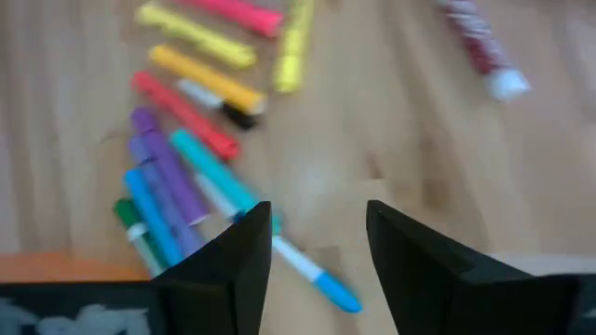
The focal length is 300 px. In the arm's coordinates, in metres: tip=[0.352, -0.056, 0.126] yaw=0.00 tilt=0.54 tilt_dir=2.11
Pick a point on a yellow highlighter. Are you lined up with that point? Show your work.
Yellow highlighter: at (291, 60)
Going straight down, the gripper lands at: (358, 206)
Gap right in the image ≈ -0.049 m
Gap up in the image ≈ 0.115 m
Image right, in the arm's axes = (cos(yaw), sin(yaw)) = (cos(0.00), sin(0.00)) = (1.000, 0.000)
Image up, in the arm's axes = (-sin(yaw), cos(yaw)) = (0.000, 1.000)
Move = gap right · image right + gap up · image up = -0.049 · (1.000, 0.000) + 0.115 · (0.000, 1.000) = (-0.049, 0.115) m
New position = tip + move = (0.352, -0.056) + (-0.049, 0.115) = (0.303, 0.059) m
Length of the move = √((-0.049)² + 0.115²) = 0.125 m
Lined up (within 0.02 m)? 0.125 ≥ 0.02, so no
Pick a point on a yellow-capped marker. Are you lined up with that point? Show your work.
Yellow-capped marker: at (243, 98)
Going straight down, the gripper lands at: (358, 206)
Gap right in the image ≈ -0.090 m
Gap up in the image ≈ 0.088 m
Image right, in the arm's axes = (cos(yaw), sin(yaw)) = (cos(0.00), sin(0.00)) = (1.000, 0.000)
Image up, in the arm's axes = (-sin(yaw), cos(yaw)) = (0.000, 1.000)
Move = gap right · image right + gap up · image up = -0.090 · (1.000, 0.000) + 0.088 · (0.000, 1.000) = (-0.090, 0.088) m
New position = tip + move = (0.352, -0.056) + (-0.090, 0.088) = (0.262, 0.032) m
Length of the move = √((-0.090)² + 0.088²) = 0.126 m
Lined up (within 0.02 m)? 0.126 ≥ 0.02, so no
